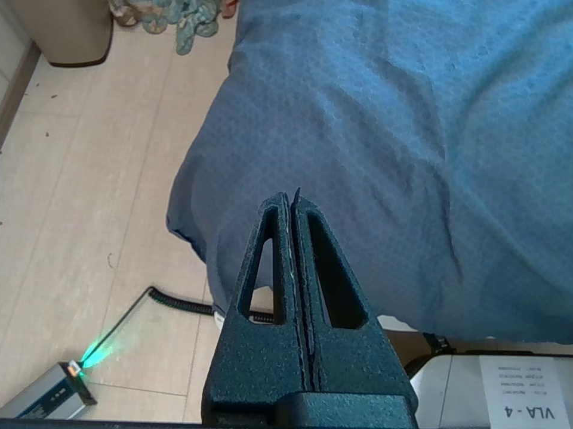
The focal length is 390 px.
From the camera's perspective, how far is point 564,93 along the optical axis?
311mm

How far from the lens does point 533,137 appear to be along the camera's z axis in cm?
29.5

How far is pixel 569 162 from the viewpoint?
0.293 metres

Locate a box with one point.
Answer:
(46,398)

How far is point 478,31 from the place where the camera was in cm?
32.7

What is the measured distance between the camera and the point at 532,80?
314 millimetres

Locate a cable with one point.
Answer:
(171, 298)

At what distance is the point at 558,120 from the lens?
0.303 m

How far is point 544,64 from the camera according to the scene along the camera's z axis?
1.050 ft

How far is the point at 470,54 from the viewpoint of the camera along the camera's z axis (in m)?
0.316
